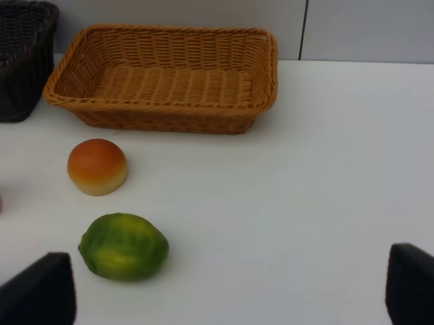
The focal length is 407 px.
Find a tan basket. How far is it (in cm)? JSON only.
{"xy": [163, 118], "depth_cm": 52.4}
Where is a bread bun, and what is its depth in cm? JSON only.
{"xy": [97, 166], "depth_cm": 46.1}
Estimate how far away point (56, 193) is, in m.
0.49
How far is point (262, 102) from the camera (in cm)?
49.2
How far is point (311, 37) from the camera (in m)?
0.65
